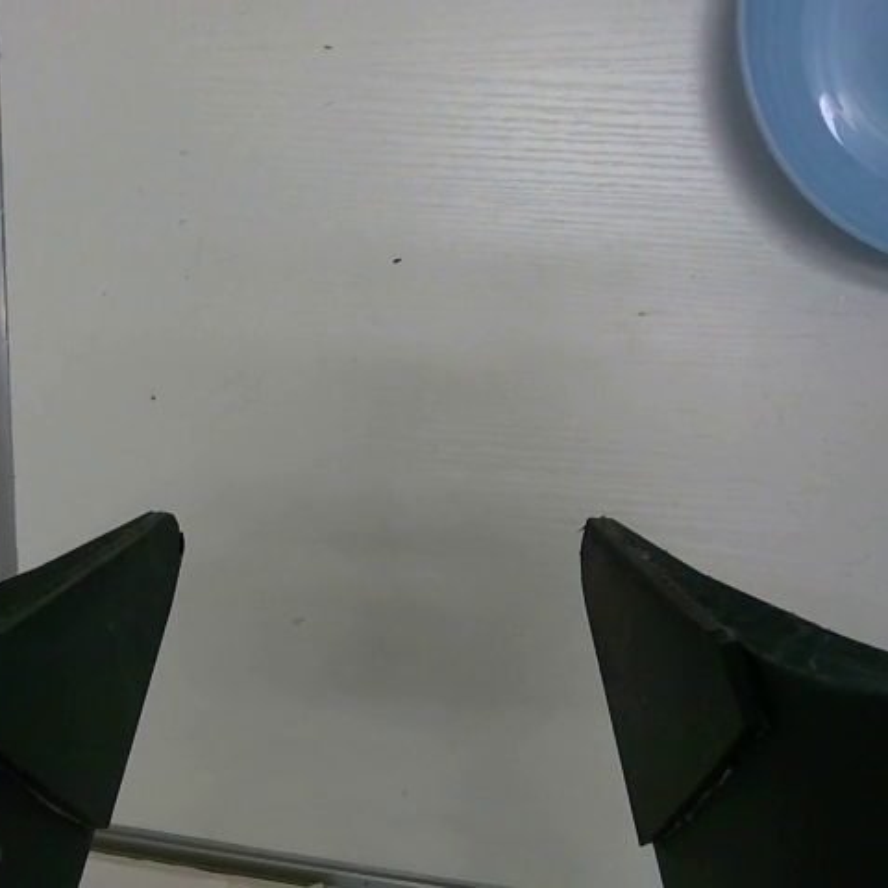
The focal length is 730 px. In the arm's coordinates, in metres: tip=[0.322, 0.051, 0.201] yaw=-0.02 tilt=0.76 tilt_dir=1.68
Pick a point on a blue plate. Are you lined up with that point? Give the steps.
Blue plate: pixel (879, 97)
Spot straight below the gripper: (443, 433)
Offset right in the picture ≈ 0.172 m
Offset up in the picture ≈ 0.137 m
Picture right, in the arm's axes = (cos(yaw), sin(yaw)) = (cos(-0.02), sin(-0.02)) = (1.000, -0.020)
Picture up, in the arm's axes = (-sin(yaw), cos(yaw)) = (0.020, 1.000)
Move = offset right · picture right + offset up · picture up = 0.172 · (1.000, -0.020) + 0.137 · (0.020, 1.000) = (0.175, 0.134) m
Goal = tip + move = (0.322, 0.051) + (0.175, 0.134) = (0.497, 0.185) m
Distance to move = √(0.175² + 0.134²) = 0.220 m
Lined up (within 0.02 m)? 0.220 ≥ 0.02, so no
